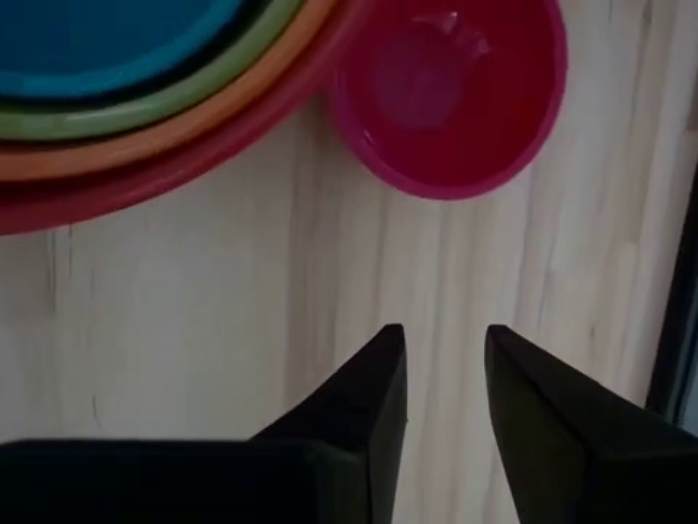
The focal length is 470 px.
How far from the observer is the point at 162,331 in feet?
0.808

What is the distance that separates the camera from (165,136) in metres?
0.141

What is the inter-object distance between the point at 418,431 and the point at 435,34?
9.06 inches

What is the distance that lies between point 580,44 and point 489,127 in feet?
0.304

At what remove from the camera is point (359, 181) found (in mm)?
251

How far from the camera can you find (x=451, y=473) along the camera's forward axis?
0.309 m

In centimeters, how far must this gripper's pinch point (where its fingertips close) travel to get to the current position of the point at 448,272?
17.1

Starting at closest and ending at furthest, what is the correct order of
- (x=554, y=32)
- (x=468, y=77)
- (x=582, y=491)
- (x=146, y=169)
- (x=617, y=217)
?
(x=582, y=491), (x=146, y=169), (x=554, y=32), (x=468, y=77), (x=617, y=217)

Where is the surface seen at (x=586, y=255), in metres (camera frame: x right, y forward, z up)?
(0.155, 0.293, 0.004)

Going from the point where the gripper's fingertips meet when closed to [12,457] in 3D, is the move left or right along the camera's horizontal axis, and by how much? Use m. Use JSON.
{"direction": "left", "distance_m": 0.047}

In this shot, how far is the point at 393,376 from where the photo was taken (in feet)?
0.257

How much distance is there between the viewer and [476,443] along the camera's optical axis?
1.009 ft

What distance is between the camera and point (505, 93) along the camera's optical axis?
22.6cm

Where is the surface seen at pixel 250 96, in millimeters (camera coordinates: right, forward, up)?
(-29, 143, 49)

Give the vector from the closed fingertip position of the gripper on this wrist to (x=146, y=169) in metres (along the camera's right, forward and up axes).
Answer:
(-0.079, 0.034, 0.045)

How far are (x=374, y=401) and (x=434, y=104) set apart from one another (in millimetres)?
203

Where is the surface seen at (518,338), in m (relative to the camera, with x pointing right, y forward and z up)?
(0.035, 0.094, -0.016)

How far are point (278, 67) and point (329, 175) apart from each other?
10.6 cm

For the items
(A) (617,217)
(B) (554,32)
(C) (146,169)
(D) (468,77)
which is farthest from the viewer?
(A) (617,217)

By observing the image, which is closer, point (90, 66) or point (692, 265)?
point (90, 66)

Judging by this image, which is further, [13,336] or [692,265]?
[692,265]

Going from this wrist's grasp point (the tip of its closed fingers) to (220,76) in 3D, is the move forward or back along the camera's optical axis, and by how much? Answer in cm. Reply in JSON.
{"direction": "forward", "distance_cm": 3.4}

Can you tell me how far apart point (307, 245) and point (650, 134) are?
22.8 centimetres

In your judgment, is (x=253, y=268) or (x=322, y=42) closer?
(x=322, y=42)

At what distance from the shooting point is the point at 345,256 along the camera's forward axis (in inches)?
10.17

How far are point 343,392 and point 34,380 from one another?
0.739ft

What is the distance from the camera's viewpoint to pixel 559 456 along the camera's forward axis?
0.064m
